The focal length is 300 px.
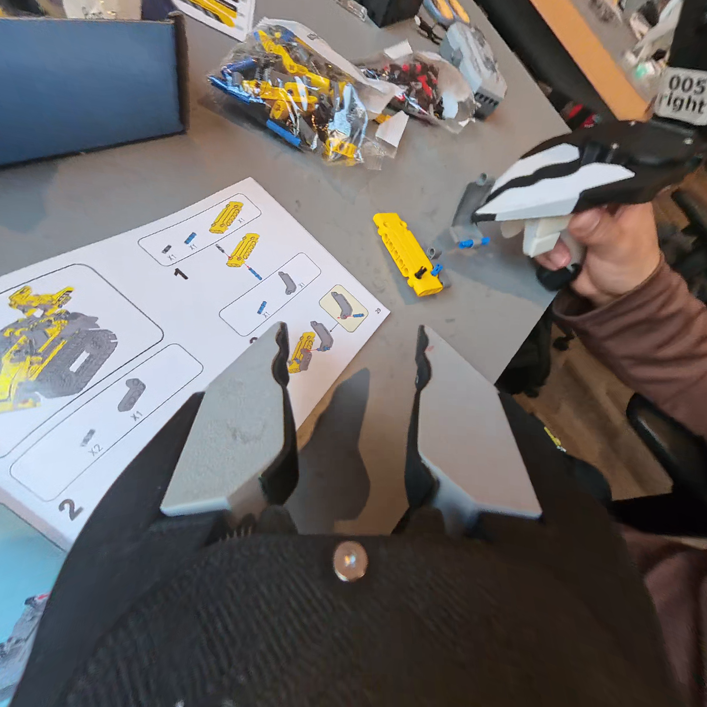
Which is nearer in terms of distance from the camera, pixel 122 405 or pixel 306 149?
pixel 122 405

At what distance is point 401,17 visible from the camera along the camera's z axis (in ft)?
1.148

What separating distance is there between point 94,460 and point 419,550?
0.123m

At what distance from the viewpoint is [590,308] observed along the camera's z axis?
0.319m

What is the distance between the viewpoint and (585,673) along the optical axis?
0.128 feet

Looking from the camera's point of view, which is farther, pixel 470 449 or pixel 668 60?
pixel 668 60

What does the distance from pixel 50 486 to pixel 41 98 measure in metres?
0.156

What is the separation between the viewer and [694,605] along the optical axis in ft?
0.625

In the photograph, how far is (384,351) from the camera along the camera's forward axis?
0.196 metres

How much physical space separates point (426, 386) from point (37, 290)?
15.5cm

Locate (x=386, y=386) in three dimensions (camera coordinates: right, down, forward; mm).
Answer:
(21, 21, 189)

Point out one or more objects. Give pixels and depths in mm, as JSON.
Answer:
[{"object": "blue box", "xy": [88, 84], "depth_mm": 130}, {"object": "open instruction booklet", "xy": [153, 306], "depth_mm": 138}, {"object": "blue pin", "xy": [468, 243], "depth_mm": 209}]

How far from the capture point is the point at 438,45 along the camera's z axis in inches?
15.03

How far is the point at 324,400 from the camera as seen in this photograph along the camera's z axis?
0.549 feet

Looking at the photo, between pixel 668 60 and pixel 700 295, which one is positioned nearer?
pixel 668 60

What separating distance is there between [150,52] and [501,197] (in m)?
0.212

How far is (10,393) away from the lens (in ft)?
0.346

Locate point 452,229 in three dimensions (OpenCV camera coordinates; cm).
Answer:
(7.2, -9.0, 21.7)
